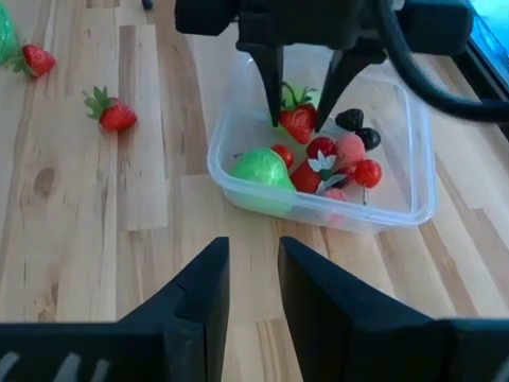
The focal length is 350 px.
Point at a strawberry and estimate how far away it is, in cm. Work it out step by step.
Pixel: (117, 117)
Edges: (98, 119), (118, 98)
Size in pixels = √((118 − 98)² + (119 − 98)²) = 29 px
Physical size ≈ 2.9 cm
Depth = focal length × physical size / size in pixels = 350 × 2.9 / 29 = 35.0 cm
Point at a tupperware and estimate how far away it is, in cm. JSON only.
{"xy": [246, 120], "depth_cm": 35.1}
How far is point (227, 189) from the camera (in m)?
0.262
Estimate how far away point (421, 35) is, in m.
0.205
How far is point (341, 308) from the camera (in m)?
0.064
